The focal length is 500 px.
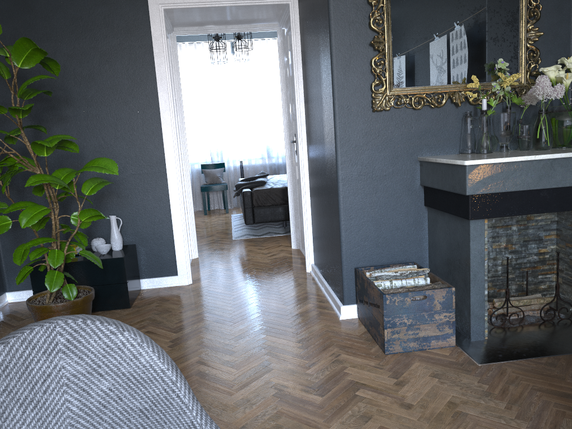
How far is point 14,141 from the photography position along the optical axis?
119 inches

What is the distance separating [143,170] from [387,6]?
2204 mm

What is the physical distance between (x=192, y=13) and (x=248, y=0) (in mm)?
619

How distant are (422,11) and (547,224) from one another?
1.53 m

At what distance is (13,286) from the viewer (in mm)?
3974

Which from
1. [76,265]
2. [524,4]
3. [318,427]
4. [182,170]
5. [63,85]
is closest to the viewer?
[318,427]

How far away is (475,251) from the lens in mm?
2562

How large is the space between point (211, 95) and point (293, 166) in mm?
3902

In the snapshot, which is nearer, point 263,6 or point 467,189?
point 467,189

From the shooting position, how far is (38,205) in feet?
9.01

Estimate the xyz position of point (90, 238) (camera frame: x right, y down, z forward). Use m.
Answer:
(-1.57, 0.13, 3.98)

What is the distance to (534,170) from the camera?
97.5 inches

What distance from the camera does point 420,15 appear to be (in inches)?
113

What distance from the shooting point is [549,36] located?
9.82 feet

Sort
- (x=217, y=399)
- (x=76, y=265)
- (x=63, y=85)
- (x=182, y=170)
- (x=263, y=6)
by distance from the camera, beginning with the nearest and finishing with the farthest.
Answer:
(x=217, y=399) → (x=76, y=265) → (x=63, y=85) → (x=263, y=6) → (x=182, y=170)

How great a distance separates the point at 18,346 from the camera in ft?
3.14

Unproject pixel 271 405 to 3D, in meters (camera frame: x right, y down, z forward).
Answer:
(-0.06, 0.80, 2.16)

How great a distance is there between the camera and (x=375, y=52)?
2888 millimetres

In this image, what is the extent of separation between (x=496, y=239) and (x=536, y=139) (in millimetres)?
670

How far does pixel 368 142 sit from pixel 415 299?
3.19ft

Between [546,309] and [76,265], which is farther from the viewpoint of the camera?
[76,265]

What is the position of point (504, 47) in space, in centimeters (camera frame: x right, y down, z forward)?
(130, -104, 295)

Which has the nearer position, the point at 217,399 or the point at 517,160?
the point at 217,399
